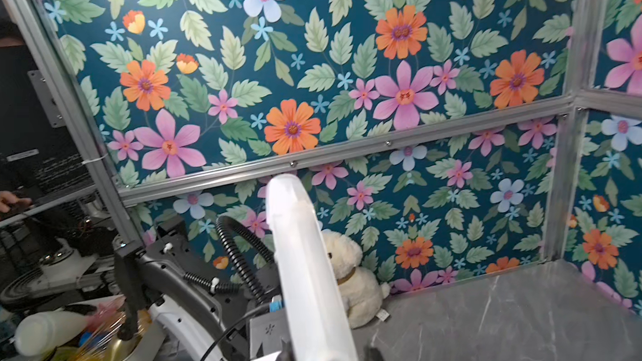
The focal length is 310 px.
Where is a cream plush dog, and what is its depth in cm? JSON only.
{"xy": [364, 295], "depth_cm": 71.2}
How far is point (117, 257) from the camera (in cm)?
41.3
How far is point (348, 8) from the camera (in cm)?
57.3
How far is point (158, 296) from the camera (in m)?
0.427
